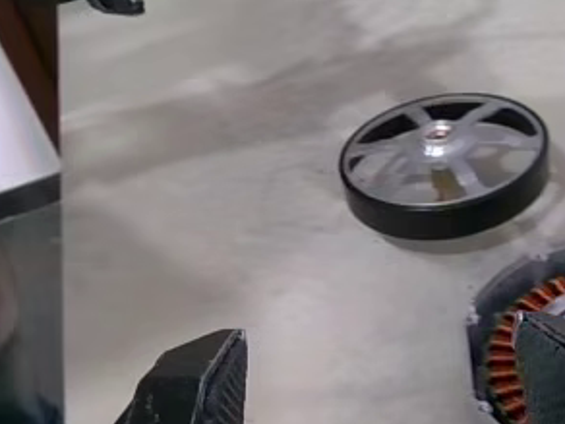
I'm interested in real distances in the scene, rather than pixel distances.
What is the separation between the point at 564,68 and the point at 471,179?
12.3cm

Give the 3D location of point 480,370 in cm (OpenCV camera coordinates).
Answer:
(5.6, 4.4, 21.0)

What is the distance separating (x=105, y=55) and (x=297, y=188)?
0.246 m

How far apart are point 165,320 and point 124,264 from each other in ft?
0.162

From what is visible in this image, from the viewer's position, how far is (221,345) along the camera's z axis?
0.092 m

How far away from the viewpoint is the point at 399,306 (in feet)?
0.904

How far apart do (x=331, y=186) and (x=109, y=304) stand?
0.361 feet

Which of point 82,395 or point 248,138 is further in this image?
point 248,138

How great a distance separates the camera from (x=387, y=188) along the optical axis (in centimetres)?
29.7

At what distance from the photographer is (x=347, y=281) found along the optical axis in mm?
294

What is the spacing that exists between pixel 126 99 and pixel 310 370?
0.872 feet

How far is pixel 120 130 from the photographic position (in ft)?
1.458

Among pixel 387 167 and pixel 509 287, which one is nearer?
pixel 509 287

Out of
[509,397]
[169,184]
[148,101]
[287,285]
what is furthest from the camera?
[148,101]

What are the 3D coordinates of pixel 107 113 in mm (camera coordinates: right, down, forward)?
(-103, -58, 468)

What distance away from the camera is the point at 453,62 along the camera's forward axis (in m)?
0.402

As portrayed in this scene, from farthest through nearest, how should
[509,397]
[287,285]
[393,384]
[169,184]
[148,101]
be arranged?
[148,101] > [169,184] > [287,285] > [393,384] > [509,397]

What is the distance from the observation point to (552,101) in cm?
35.3

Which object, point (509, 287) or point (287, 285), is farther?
point (287, 285)

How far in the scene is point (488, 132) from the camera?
30.1cm

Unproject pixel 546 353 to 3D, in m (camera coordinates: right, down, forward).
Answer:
(0.033, 0.018, 0.093)

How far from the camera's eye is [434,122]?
314 millimetres

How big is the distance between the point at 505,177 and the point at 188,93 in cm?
21.8
